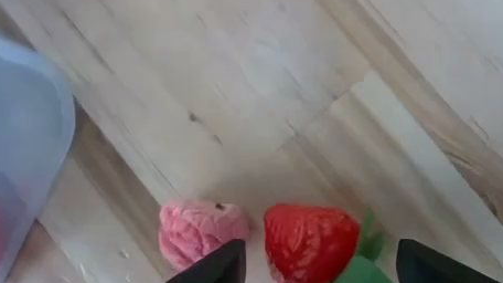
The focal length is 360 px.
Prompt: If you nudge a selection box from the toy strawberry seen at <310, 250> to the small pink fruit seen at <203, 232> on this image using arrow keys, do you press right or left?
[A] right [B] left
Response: B

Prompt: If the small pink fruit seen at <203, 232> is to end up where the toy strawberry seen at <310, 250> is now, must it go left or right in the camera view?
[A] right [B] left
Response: A

